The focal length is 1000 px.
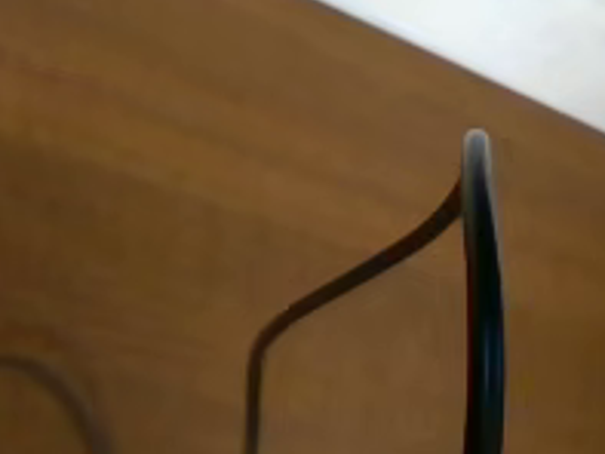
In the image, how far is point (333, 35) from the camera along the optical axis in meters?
0.632

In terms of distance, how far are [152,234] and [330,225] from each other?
0.352 feet

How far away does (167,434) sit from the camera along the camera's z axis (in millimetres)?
524

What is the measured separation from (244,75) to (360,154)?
8.5 centimetres

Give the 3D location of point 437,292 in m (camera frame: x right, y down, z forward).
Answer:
(0.086, 0.041, 0.622)

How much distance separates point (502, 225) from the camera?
66.0 centimetres

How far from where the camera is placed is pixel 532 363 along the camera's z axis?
2.109ft

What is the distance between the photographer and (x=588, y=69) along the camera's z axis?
653mm

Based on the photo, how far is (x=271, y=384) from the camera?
0.556 metres

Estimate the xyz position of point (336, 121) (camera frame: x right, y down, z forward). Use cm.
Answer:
(2.3, -6.5, 61.7)

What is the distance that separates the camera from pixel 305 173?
1.964 feet

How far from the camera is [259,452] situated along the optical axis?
0.543m

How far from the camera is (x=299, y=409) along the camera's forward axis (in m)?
0.560

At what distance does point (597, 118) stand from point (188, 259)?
0.330 metres

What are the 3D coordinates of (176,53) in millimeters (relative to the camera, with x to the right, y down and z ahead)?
(-67, -97, 578)

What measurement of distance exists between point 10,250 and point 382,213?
215mm

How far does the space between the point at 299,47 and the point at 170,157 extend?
115 millimetres
